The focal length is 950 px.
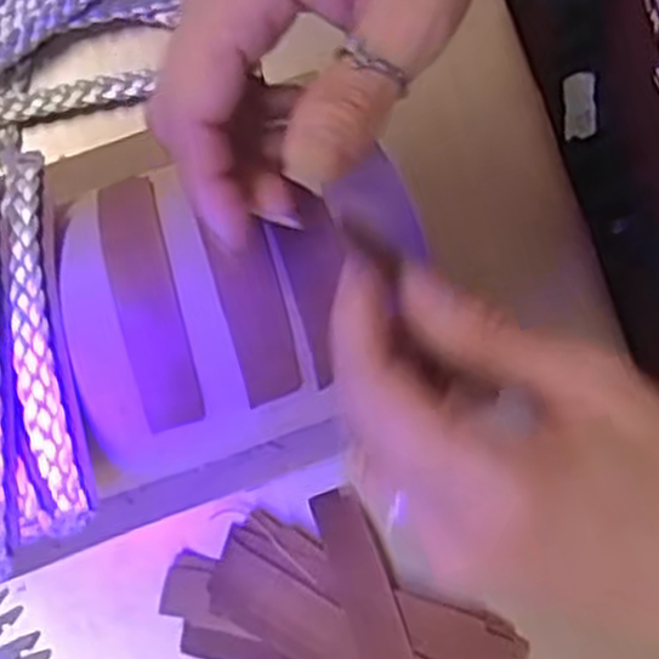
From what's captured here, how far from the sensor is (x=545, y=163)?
0.442 meters

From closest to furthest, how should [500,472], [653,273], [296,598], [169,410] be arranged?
1. [500,472]
2. [169,410]
3. [296,598]
4. [653,273]

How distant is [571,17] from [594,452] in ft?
0.932

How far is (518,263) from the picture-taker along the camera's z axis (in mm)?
451

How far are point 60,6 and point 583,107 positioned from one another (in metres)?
0.240

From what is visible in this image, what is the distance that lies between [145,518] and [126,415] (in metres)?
0.094

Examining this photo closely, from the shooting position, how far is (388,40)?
23.7 centimetres

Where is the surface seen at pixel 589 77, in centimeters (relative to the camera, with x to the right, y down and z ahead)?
(11.7, -11.5, 43.9)

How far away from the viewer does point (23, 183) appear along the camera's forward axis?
31.2 cm

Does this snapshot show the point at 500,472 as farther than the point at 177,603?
No

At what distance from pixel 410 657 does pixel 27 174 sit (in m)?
0.240

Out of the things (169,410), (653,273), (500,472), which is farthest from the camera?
(653,273)

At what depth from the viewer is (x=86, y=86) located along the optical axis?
409 mm

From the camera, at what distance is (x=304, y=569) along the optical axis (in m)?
0.397

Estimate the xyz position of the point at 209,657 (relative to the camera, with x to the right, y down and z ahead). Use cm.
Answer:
(-5.0, 13.2, 39.7)

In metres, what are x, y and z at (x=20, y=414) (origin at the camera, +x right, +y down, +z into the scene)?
(-0.097, 0.027, 0.292)

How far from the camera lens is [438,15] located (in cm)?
24.1

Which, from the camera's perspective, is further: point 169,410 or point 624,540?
point 169,410

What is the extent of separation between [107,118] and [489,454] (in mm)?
266

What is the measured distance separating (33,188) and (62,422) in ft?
0.263

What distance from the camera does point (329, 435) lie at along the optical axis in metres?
0.398

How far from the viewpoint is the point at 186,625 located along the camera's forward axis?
39.8 centimetres
